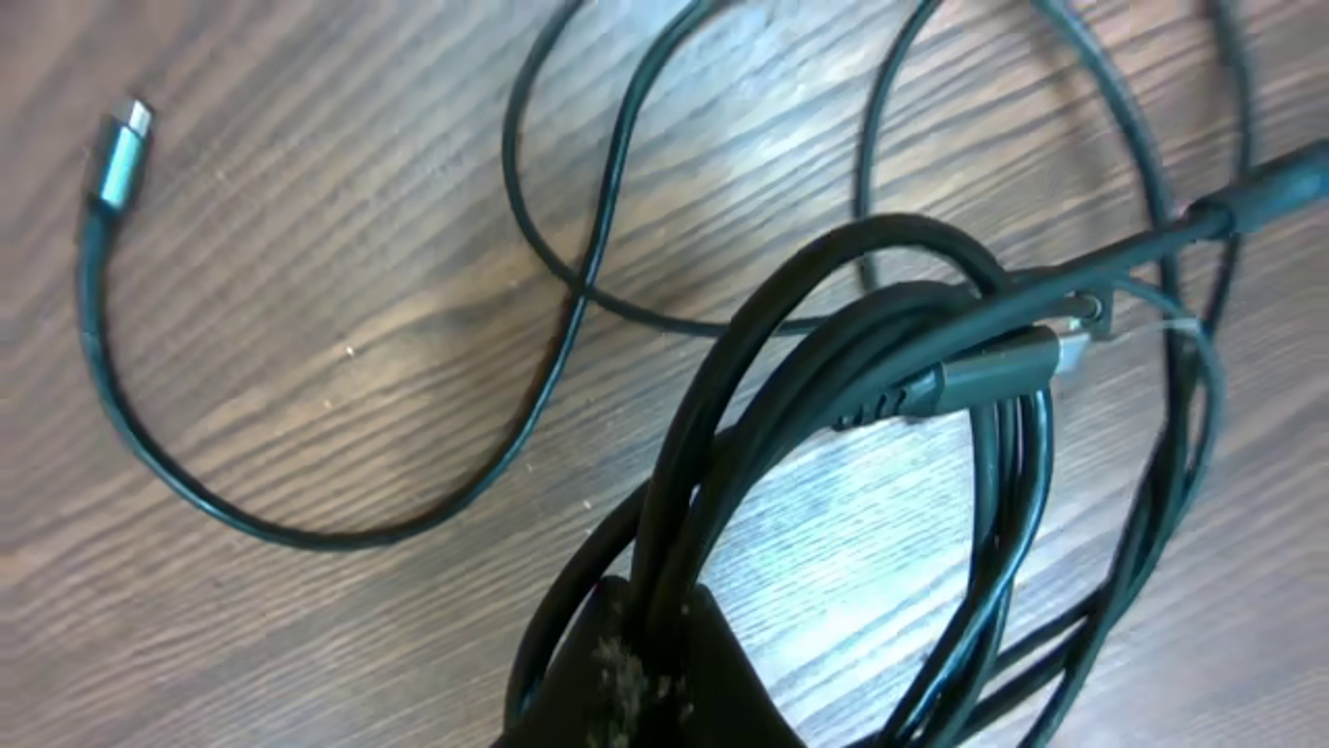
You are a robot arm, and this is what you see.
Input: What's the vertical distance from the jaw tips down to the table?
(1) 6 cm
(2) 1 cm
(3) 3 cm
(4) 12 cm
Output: (4) 12 cm
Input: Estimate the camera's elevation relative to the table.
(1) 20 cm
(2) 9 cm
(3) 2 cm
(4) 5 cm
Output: (1) 20 cm
